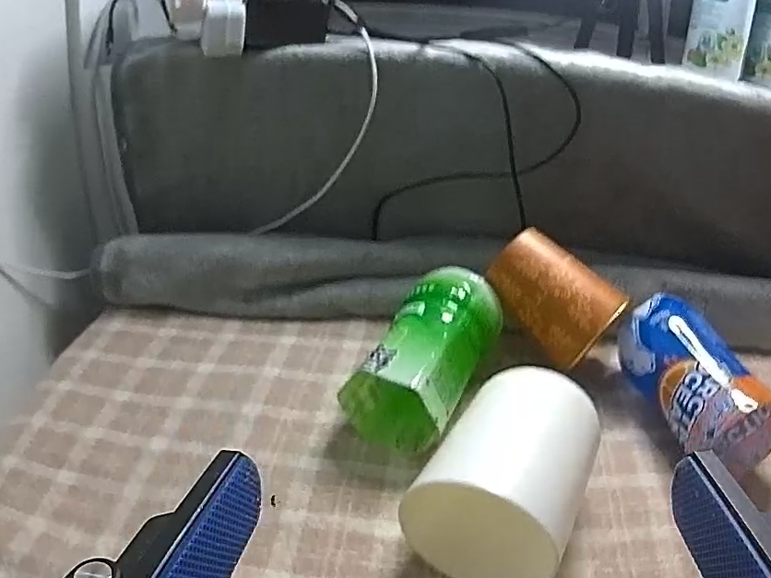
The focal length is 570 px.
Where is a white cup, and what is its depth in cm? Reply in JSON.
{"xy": [504, 492], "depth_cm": 21.0}
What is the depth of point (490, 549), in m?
0.226
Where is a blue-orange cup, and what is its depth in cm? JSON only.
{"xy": [698, 387], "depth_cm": 30.5}
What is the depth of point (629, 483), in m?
0.309
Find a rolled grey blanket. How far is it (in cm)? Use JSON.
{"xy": [312, 277], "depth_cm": 42.0}
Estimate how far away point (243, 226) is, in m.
0.453
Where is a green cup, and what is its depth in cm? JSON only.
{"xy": [424, 370], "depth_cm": 30.2}
